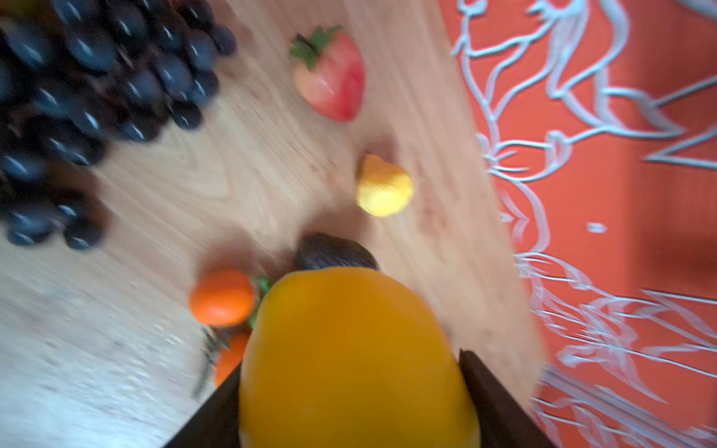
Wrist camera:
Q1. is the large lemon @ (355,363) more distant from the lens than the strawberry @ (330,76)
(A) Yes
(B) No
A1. (B) No

